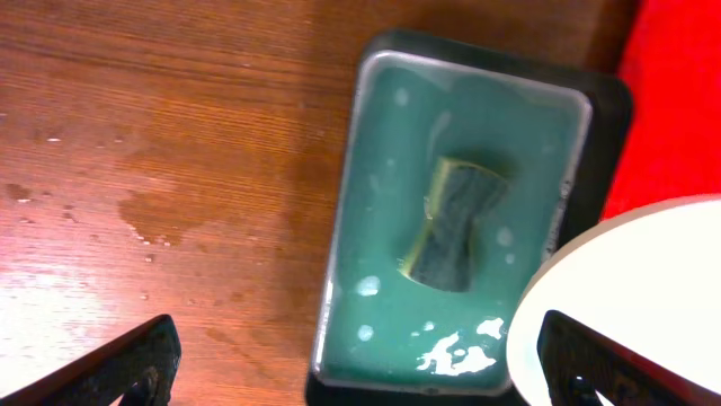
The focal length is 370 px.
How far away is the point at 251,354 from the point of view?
0.957ft

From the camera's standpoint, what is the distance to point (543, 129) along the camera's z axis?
27.0 centimetres

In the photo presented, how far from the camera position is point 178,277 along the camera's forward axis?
27.0cm

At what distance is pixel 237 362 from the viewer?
0.29m

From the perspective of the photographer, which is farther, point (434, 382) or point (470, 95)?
point (434, 382)

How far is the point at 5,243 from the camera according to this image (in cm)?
25.0

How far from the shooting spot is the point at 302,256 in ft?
0.91

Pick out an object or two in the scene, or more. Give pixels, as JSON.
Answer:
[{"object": "sponge", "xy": [457, 220]}]

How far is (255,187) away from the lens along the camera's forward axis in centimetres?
26.2

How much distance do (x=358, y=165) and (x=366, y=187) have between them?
0.02 metres

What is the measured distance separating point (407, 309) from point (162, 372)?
0.22 meters

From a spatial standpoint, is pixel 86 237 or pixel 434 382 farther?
pixel 434 382

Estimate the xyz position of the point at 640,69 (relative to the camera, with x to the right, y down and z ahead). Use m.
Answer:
(0.193, -0.094, 0.251)

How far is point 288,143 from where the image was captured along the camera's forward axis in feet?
0.85

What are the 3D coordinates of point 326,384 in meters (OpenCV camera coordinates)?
(-0.029, 0.144, 0.291)

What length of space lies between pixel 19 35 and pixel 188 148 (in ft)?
0.38

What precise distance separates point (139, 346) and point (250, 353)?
0.23 m
